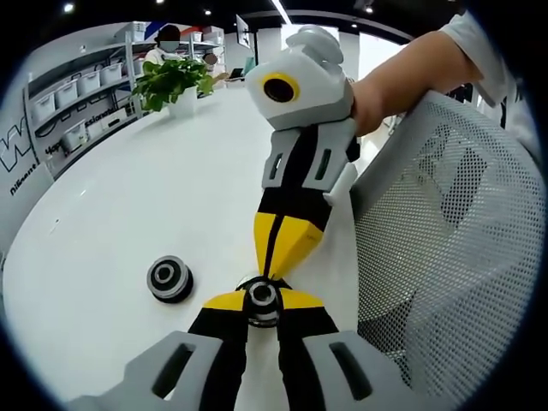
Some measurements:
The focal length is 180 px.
**Question:** Kindly provide the distance between the point at (264, 64) and the point at (176, 157). [inches] Format: JSON
**Answer:** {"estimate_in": 11.8}

**Question:** Tell me how far into the scene the point at (322, 254) sits, measured from the camera. [inches] Format: JSON
**Answer:** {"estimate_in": 6.6}

**Question:** Farther one, the point at (265, 181) or the point at (264, 64)? Format: JSON
**Answer:** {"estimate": "point at (265, 181)"}

**Question:** the point at (257, 223) further than 13 inches from cam
Format: JSON
**Answer:** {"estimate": false}

**Question:** The point at (296, 306) closer than 2 inches to the lens? Format: JSON
**Answer:** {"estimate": false}

